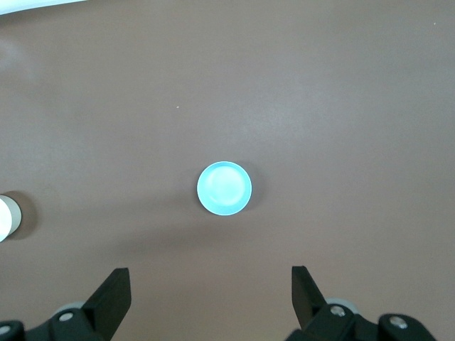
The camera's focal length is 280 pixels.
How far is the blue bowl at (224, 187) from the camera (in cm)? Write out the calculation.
Real span ≈ 12.6 cm
Edges: (196, 188), (252, 188)
Span in the image = 252 - 196 = 56 px
Distance from the camera = focal length × real span / span in the image = 280 × 12.6 / 56 = 63.0 cm
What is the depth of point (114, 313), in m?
0.130
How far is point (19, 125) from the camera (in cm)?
65.0
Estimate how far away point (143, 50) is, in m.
0.630
